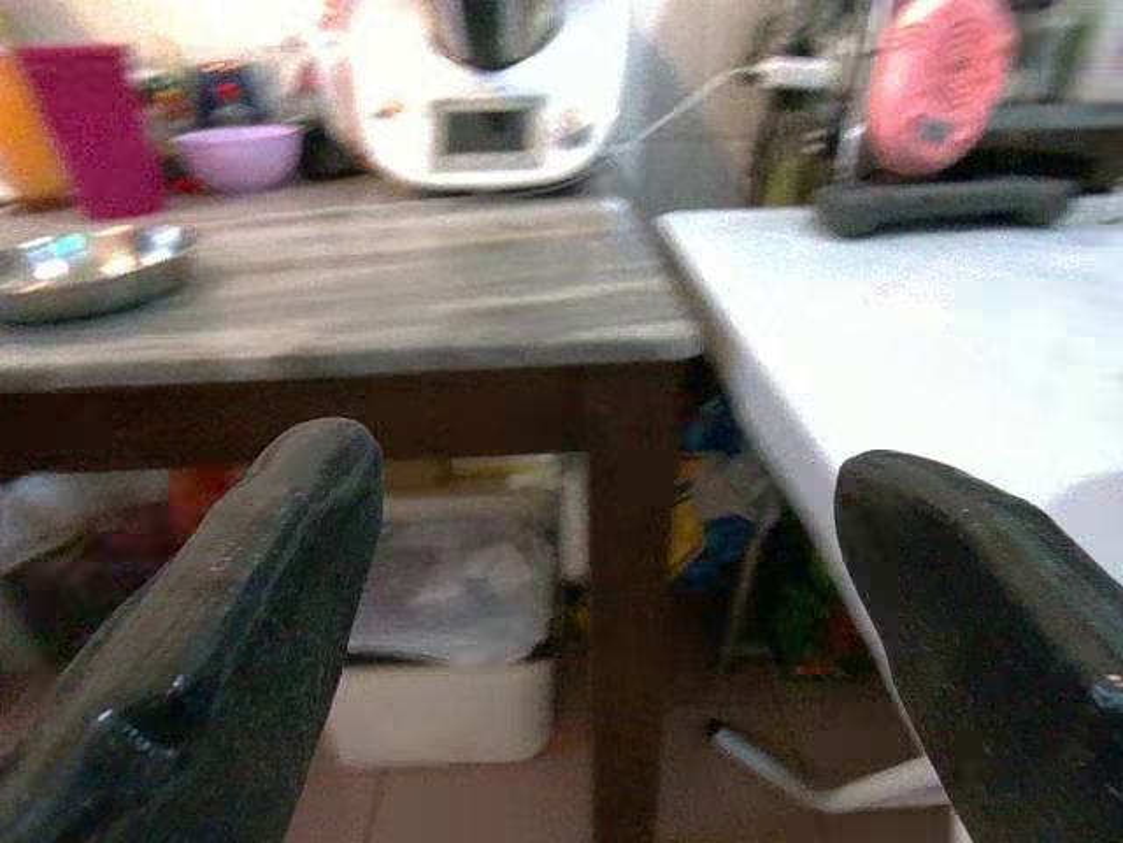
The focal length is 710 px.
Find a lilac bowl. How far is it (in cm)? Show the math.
Pixel: (236, 158)
Opposite edges: (186, 163), (298, 154)
Apparent size = sqrt((298 - 186)^2 + (163 - 154)^2) = 112 px
Physical size: about 12.7 cm
Depth = focal length * physical size / apparent size = 710 * 12.7 / 112 = 80.5 cm
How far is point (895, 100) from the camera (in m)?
0.608
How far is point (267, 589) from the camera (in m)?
0.064
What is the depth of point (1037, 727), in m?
0.063
